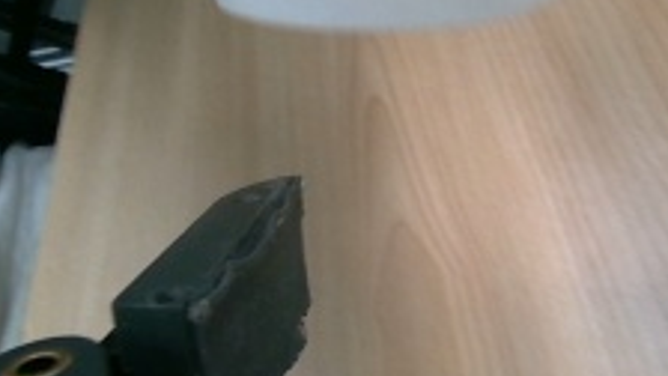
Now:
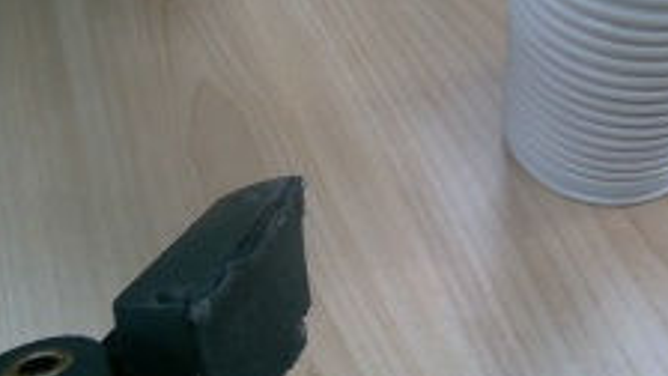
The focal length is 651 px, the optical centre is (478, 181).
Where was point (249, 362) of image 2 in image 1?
on the gripper
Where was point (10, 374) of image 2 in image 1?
on the gripper
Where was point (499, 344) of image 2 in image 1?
out of view
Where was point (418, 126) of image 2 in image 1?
[641, 337]
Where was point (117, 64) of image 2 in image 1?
[311, 174]
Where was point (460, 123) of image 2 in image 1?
out of view
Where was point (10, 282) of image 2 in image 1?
out of view
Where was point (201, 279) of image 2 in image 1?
on the gripper
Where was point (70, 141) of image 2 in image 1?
hidden
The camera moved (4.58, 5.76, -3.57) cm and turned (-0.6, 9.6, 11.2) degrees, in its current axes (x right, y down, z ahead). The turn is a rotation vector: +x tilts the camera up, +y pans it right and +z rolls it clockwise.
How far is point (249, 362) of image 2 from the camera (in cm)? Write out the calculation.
Match in image 1: it moves with the camera, so can't triangulate
Depth ≈ 7.5 cm
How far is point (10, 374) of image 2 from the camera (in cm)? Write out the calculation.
Match in image 1: it moves with the camera, so can't triangulate
Depth ≈ 6.2 cm
